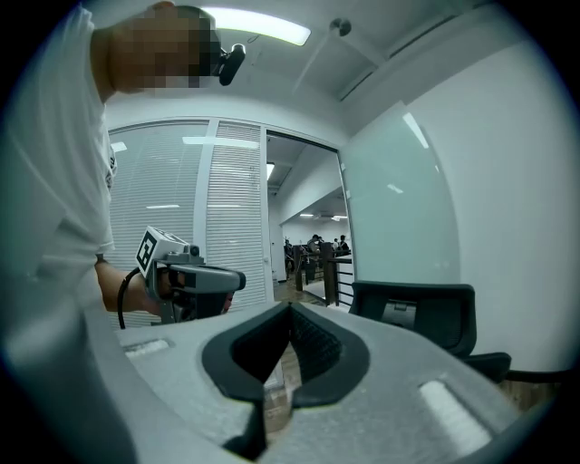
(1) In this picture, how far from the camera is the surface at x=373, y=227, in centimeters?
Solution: 131.4
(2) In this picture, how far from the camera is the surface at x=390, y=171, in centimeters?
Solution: 111.2
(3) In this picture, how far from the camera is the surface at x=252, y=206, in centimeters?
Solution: 114.7
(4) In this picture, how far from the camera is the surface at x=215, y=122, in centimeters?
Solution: 109.6
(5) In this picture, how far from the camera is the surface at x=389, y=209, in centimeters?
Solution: 116.2
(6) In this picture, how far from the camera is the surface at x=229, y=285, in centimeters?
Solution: 16.9
